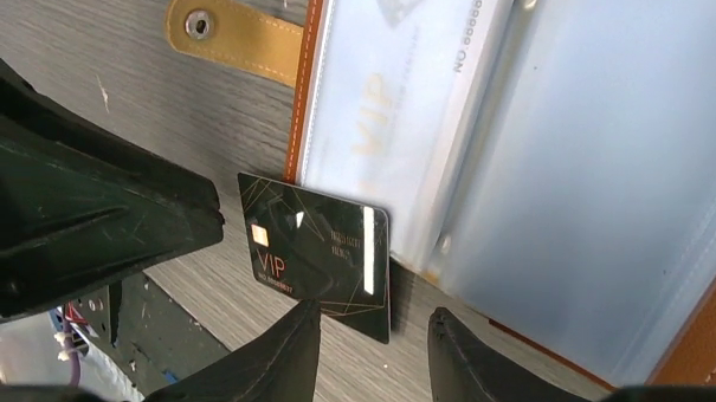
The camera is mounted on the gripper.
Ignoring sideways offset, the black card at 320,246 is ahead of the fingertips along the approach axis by 0.036 meters.
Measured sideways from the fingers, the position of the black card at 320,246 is 0.020 meters to the left.
